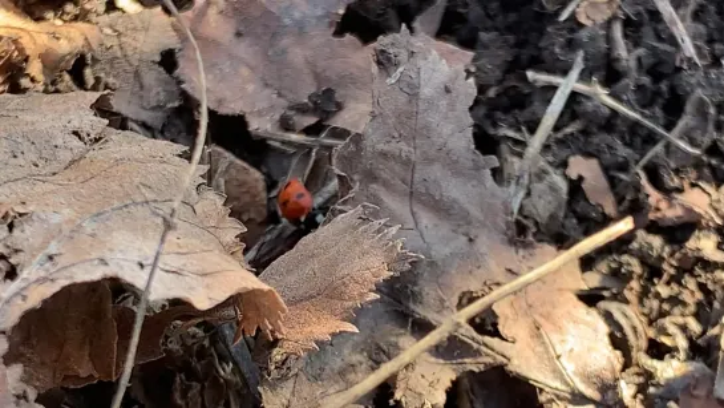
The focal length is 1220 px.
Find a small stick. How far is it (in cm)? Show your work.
Pixel: (611, 105)
Edge pixels: (526, 71), (702, 152)
Size in pixels = sqrt((702 - 526)**2 + (152 - 71)**2) = 194 px
Actual size ~ 3.4 cm
Depth = focal length * actual size / size in pixels = 1220 * 3.4 / 194 = 21.4 cm
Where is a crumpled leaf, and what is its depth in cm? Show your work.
Pixel: (332, 277)
Edge pixels: (278, 347), (383, 221)
Size in pixels = sqrt((383 - 278)**2 + (347 - 221)**2) = 164 px
Actual size ~ 2.5 cm
Depth = focal length * actual size / size in pixels = 1220 * 2.5 / 164 = 18.6 cm
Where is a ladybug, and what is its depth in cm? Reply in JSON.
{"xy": [295, 201], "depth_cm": 20.0}
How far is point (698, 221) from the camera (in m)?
0.202
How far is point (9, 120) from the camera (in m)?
0.185
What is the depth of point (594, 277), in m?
0.203
